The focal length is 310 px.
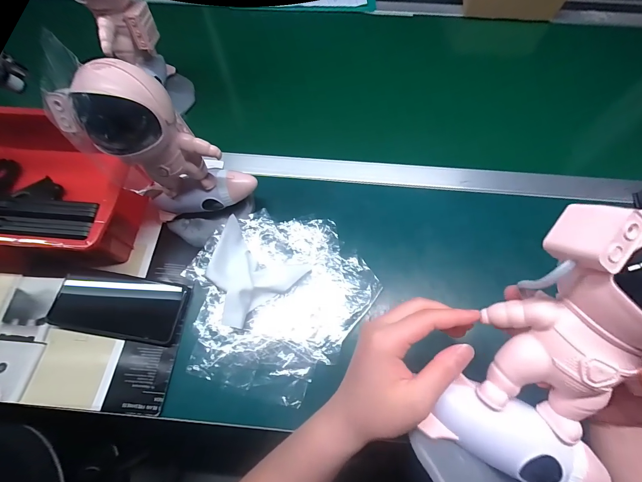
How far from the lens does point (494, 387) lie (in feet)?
0.74

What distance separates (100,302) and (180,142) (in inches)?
11.32

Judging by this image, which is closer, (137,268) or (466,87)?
(137,268)

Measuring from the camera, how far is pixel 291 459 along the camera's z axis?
0.868 feet

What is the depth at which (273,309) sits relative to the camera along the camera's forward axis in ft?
1.29

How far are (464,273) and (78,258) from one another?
1.595 feet

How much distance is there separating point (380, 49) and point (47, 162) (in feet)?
2.31

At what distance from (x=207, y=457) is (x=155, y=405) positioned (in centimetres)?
56.4

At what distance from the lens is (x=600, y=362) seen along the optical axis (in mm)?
191

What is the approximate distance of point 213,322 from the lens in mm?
397

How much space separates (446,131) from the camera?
2.854ft

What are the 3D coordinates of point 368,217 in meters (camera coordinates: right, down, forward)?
(0.072, -0.035, 0.457)

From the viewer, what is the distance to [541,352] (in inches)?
8.24

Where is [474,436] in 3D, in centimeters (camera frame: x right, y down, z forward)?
(11.5, 14.6, 23.0)

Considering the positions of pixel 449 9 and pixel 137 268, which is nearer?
pixel 137 268

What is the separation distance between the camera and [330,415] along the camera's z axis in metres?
0.25

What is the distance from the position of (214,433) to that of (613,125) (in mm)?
1390

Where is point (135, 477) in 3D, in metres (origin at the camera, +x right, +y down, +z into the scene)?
(-0.368, 0.468, 0.609)

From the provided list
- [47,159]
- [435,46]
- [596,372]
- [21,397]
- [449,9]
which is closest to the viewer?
[596,372]

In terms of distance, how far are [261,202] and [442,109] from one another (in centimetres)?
63.5

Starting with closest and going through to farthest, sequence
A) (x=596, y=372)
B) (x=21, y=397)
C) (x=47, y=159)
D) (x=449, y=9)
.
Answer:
(x=596, y=372) < (x=21, y=397) < (x=47, y=159) < (x=449, y=9)

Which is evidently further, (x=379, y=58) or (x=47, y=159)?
(x=379, y=58)

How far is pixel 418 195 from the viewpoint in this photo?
0.48 metres
